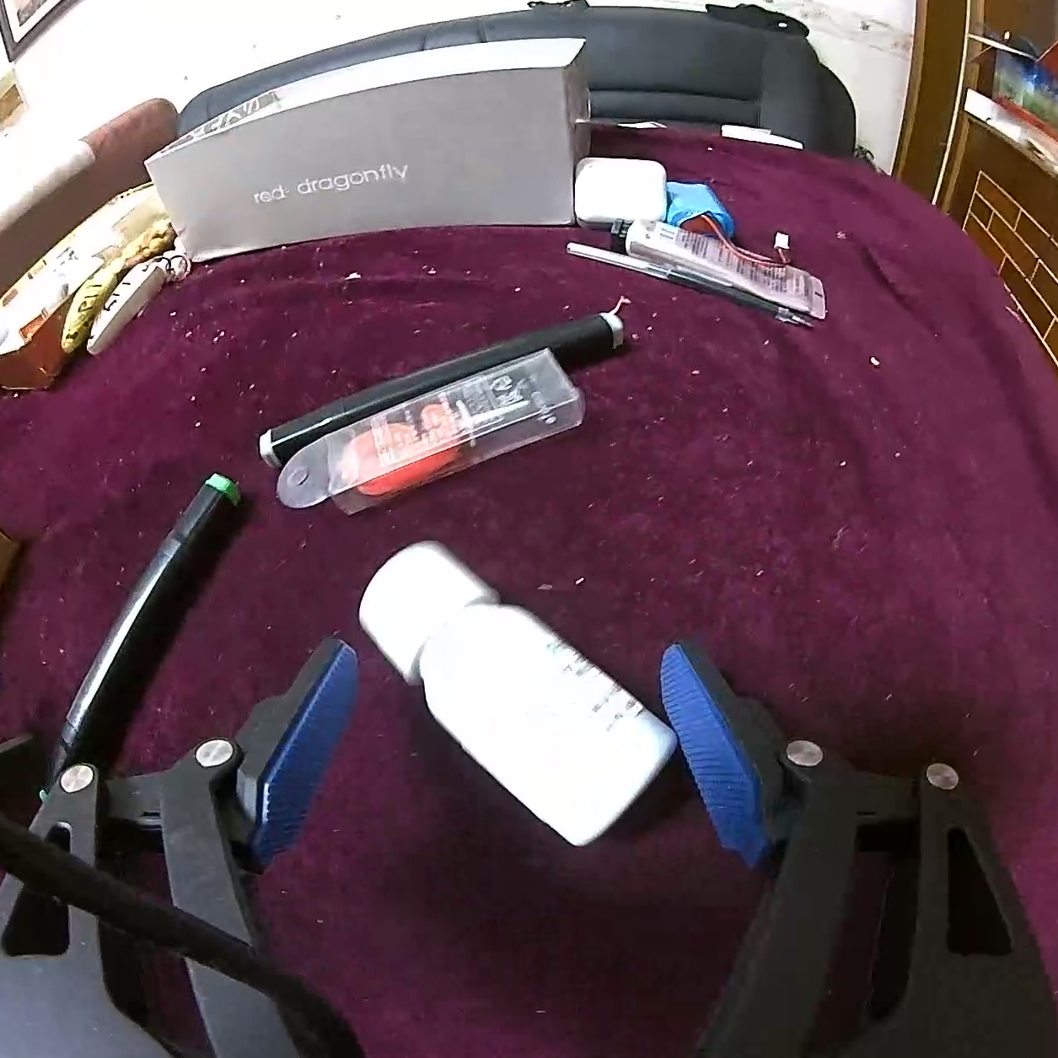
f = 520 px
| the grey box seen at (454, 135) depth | 8.5 inches |
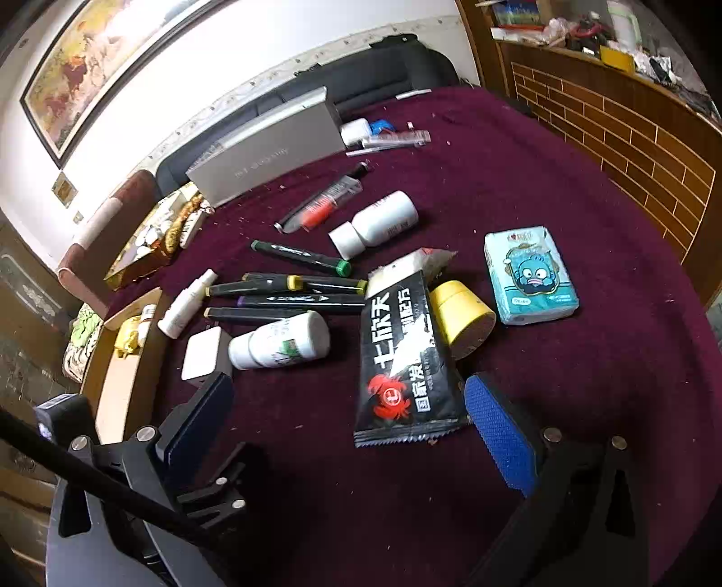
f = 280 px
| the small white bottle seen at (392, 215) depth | 9.2 inches |
